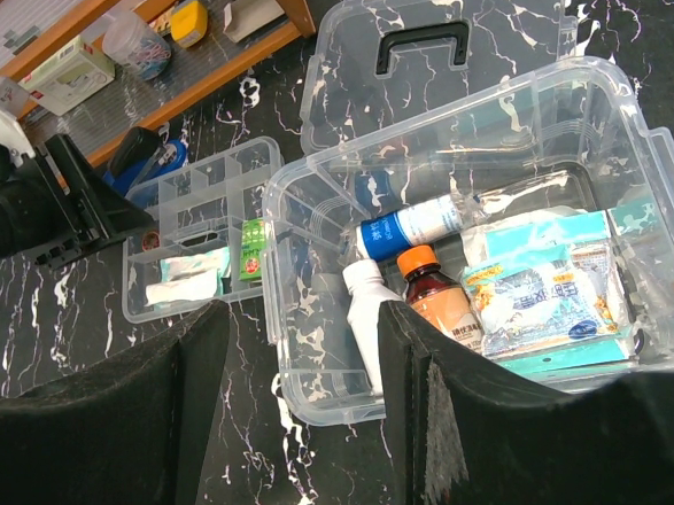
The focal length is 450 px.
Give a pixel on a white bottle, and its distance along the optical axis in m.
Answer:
(366,311), 0.336 m

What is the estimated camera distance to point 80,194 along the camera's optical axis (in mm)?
376

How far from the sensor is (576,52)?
14.08 inches

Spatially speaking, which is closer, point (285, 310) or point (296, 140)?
point (285, 310)

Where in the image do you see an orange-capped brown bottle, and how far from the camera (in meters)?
(430, 294), 0.320 meters

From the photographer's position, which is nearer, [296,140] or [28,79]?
[296,140]

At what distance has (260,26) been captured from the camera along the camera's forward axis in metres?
0.490

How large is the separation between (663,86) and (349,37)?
0.892 ft

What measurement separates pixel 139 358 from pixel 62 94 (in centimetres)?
65.8

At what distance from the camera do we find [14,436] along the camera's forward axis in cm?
4.5

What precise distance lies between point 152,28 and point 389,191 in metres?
0.412

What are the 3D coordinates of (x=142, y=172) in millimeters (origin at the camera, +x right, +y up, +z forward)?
(-218, 89, 501)

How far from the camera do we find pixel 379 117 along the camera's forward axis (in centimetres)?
42.2

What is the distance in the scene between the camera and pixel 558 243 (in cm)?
30.2

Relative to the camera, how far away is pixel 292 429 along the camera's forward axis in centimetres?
38.9

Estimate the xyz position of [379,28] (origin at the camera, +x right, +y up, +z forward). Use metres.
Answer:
(0.041, 0.218, 0.441)

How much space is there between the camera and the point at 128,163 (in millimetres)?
479

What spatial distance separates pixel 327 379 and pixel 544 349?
0.139 m

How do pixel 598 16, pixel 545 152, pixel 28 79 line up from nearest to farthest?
pixel 545 152 < pixel 598 16 < pixel 28 79
